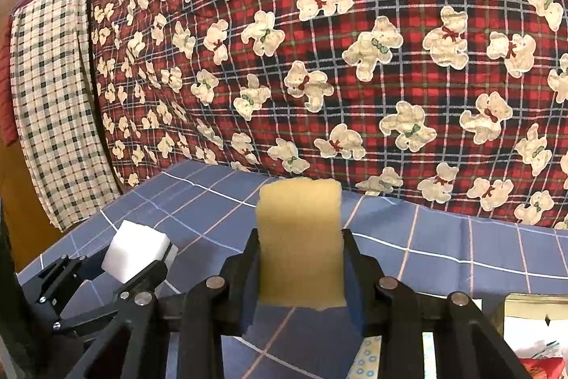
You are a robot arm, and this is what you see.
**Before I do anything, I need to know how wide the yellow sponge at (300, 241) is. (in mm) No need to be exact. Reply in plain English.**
About 38 mm, judging by the image.

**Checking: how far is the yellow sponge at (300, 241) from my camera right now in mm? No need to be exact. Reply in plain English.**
That's 107 mm.

